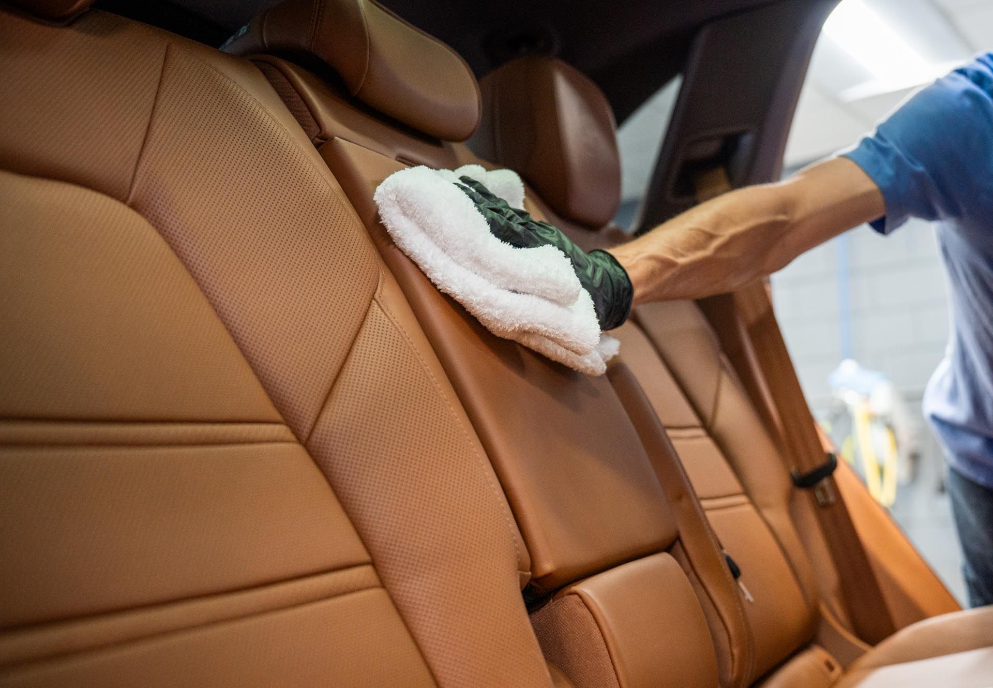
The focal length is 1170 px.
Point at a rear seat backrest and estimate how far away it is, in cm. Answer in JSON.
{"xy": [666, 348], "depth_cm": 139.4}
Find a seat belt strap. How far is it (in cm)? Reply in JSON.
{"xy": [796, 434], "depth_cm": 145.9}
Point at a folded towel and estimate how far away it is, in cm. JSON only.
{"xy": [494, 267], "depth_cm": 97.2}
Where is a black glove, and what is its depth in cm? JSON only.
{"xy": [543, 234], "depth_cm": 103.2}
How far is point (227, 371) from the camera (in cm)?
83.7
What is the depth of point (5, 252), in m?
0.77
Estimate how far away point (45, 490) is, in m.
0.73
